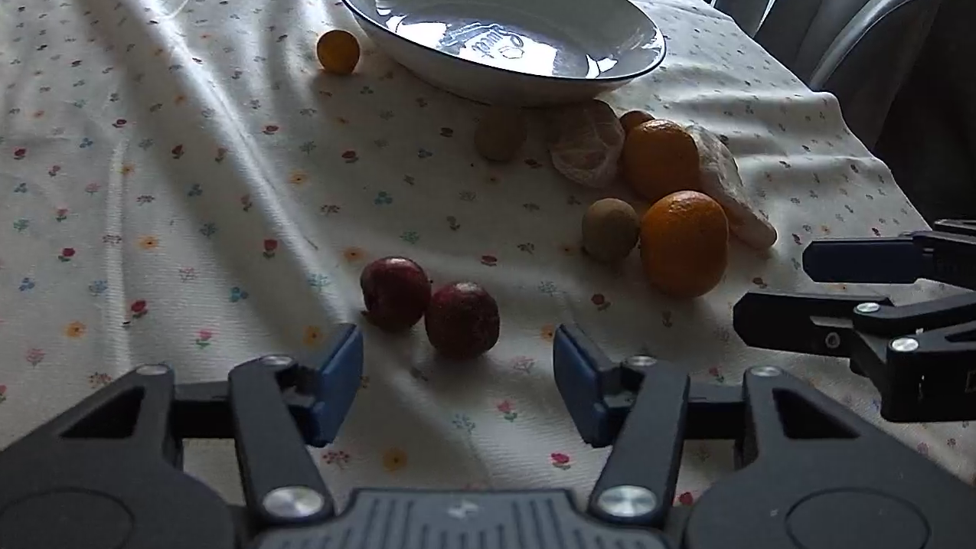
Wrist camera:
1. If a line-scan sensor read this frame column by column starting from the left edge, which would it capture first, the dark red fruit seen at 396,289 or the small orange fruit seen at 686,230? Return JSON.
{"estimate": "the dark red fruit"}
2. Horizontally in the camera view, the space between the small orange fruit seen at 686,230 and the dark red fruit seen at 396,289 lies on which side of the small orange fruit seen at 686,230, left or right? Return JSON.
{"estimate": "left"}
